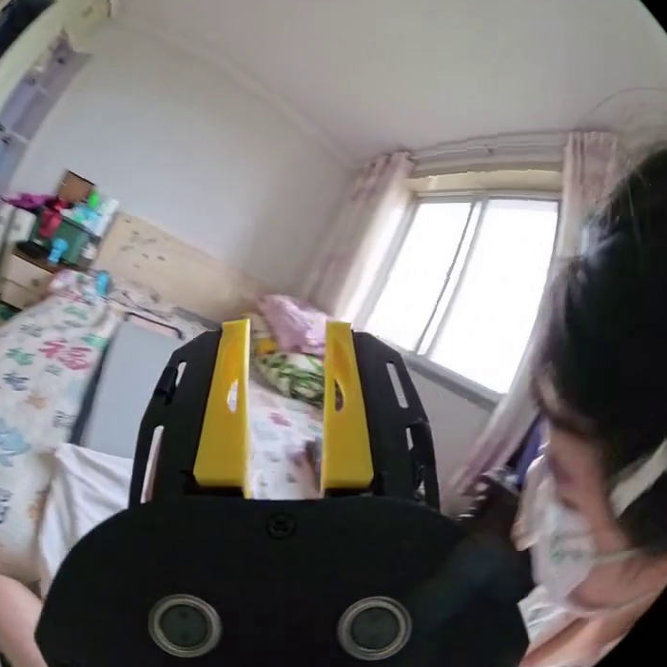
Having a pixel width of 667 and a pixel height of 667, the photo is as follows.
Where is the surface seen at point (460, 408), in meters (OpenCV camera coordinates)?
(0.993, 0.580, 1.955)

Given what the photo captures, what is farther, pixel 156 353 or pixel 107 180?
pixel 107 180

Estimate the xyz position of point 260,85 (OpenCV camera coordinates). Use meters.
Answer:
(-0.824, -3.307, 2.527)

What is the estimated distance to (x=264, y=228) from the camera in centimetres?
339.4

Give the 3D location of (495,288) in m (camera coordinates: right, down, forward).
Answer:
(1.544, -0.392, 2.309)

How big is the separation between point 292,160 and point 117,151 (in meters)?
2.385

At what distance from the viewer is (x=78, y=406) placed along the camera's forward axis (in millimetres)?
703

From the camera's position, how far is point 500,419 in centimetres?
150.4

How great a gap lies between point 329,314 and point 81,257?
2.950 metres

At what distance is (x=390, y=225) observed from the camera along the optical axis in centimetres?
317.5

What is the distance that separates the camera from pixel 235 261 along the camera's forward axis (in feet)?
10.829

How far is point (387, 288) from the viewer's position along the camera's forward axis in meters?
3.293

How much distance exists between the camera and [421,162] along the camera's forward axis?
2951mm

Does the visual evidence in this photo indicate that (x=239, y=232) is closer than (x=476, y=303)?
No

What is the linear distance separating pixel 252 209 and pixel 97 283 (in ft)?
7.070

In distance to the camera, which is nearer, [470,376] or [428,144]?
[470,376]

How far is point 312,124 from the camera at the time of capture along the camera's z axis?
10.328 ft

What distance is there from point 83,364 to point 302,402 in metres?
1.786

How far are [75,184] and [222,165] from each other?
75.23 inches

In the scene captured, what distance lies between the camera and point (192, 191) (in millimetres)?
2732

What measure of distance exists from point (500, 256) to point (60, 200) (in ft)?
14.989
